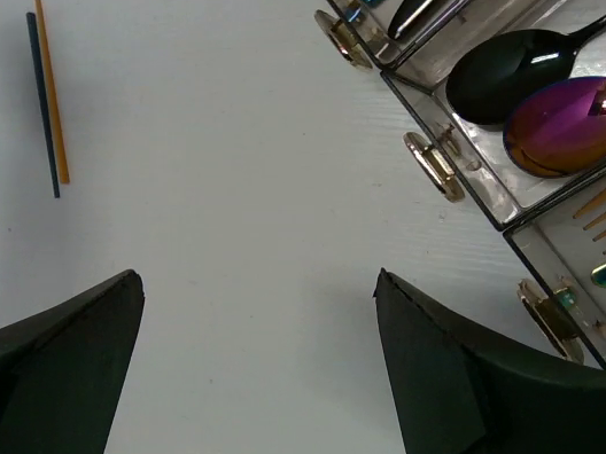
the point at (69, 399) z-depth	9 centimeters
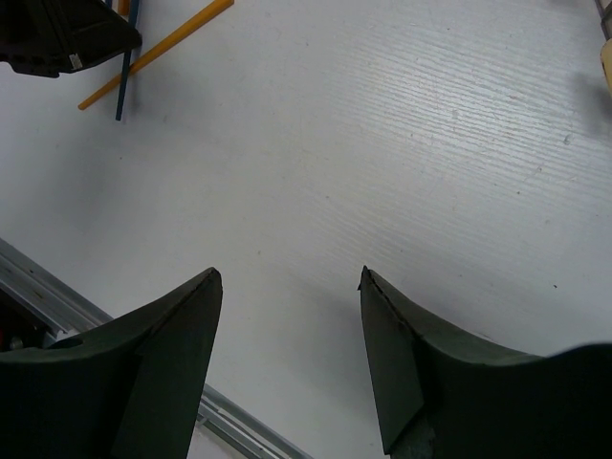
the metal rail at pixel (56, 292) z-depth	40 centimeters
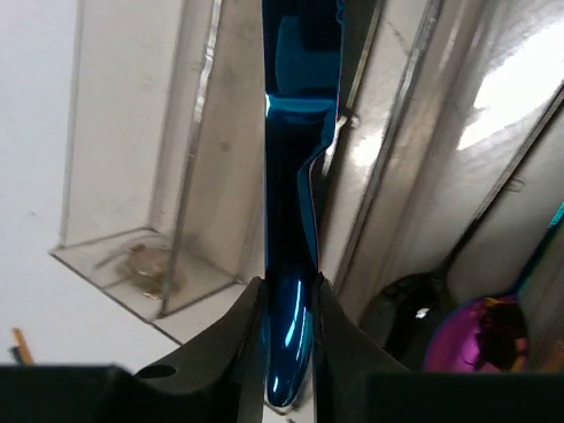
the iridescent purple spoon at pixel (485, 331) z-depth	18 centimeters
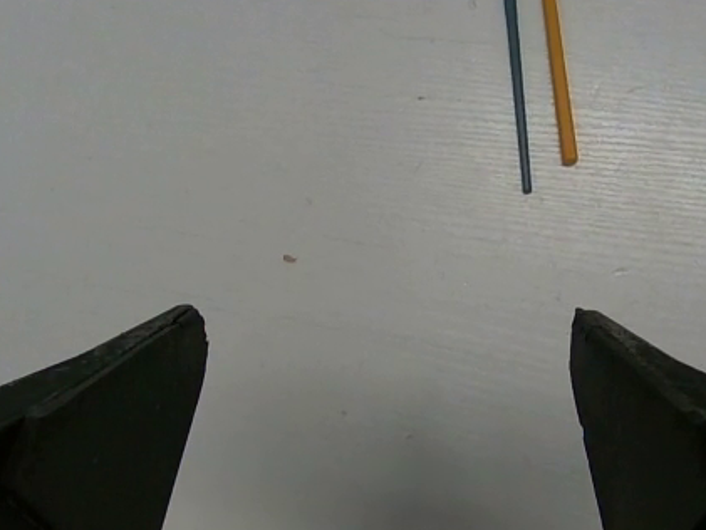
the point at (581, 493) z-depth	29 centimeters
